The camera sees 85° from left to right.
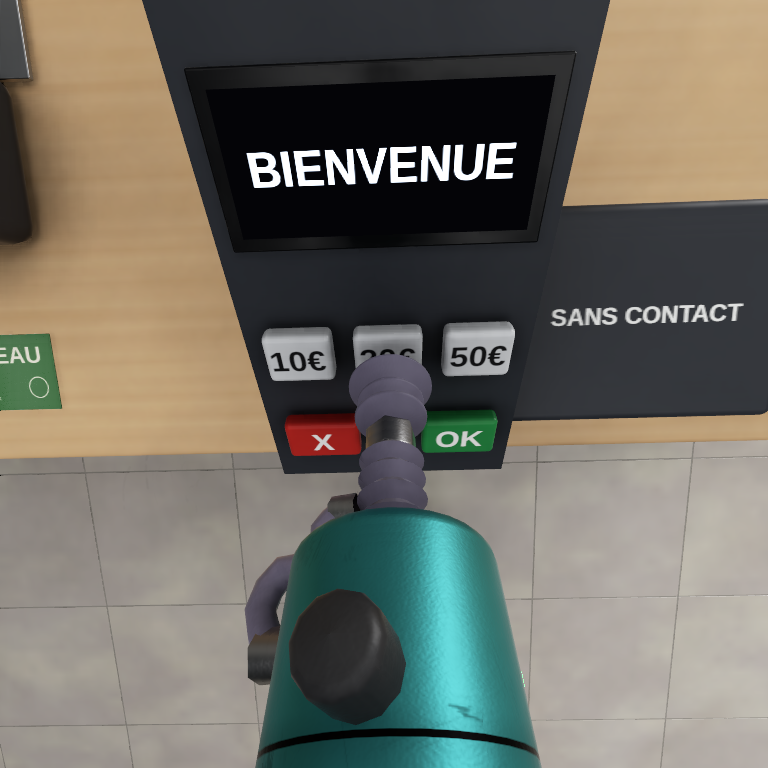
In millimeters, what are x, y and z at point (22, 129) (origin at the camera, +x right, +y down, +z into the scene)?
(-233, -164, 267)

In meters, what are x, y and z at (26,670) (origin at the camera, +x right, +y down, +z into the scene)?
(-1.182, 0.947, 1.370)

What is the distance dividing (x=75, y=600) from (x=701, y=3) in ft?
6.030

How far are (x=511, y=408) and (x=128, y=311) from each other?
266 millimetres

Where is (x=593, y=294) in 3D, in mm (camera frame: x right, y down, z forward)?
(86, -37, 171)

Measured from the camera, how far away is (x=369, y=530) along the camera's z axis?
0.220 feet

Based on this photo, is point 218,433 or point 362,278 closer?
point 362,278

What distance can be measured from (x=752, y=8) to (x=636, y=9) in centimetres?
6.9

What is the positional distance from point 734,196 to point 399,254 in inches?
11.02

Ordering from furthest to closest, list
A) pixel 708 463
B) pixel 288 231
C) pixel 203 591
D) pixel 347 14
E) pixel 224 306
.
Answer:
pixel 203 591 → pixel 708 463 → pixel 224 306 → pixel 288 231 → pixel 347 14

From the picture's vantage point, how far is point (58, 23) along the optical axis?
257mm

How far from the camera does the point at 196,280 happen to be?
0.282 meters

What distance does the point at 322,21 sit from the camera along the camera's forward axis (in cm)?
8.7

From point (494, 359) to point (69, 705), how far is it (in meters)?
1.989

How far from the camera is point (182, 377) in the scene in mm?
294

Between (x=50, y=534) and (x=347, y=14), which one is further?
(x=50, y=534)

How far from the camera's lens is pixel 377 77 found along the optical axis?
0.302 feet

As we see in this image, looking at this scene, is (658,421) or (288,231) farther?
(658,421)

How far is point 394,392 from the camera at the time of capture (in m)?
0.108

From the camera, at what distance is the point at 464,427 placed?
0.154 m

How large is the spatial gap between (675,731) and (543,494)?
966mm

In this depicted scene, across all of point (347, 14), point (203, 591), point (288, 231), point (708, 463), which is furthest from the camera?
point (203, 591)

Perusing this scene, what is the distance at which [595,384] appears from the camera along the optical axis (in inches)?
6.99
